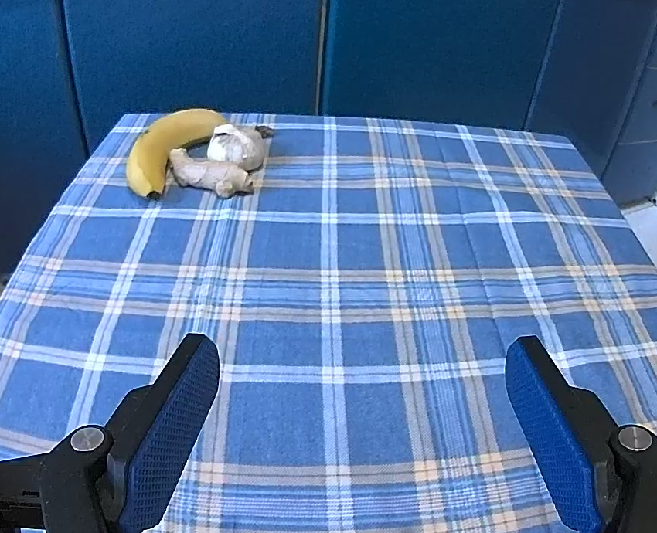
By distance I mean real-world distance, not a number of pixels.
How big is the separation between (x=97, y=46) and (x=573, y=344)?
0.662 meters

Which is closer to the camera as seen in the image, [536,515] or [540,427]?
[540,427]

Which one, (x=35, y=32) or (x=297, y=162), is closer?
(x=297, y=162)

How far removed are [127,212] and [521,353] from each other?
0.366 meters

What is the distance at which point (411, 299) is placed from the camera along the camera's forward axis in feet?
1.107

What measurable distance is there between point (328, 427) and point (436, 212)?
22.3 cm

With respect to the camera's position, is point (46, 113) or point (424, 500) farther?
point (46, 113)

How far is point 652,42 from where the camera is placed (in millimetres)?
874

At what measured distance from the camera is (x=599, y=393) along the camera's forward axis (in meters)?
0.276

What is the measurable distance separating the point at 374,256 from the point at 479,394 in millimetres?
137

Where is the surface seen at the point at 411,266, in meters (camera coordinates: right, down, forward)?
(0.063, 0.001, 0.362)

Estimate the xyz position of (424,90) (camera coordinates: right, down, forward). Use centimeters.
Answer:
(16.8, -30.8, 78.7)

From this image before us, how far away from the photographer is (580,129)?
3.283ft

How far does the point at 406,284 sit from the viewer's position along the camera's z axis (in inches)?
13.72

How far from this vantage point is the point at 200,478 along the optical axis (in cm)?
23.5

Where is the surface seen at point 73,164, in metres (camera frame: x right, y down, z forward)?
(-0.403, -0.149, 0.658)

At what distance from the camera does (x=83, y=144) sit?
645mm

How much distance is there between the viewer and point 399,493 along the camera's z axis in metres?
0.236

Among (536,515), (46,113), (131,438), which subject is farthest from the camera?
(46,113)

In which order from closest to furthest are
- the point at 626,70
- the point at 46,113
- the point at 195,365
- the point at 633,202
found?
the point at 195,365, the point at 46,113, the point at 626,70, the point at 633,202

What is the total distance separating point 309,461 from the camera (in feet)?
0.812

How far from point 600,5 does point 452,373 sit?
901 millimetres

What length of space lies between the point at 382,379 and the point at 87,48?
0.582 meters
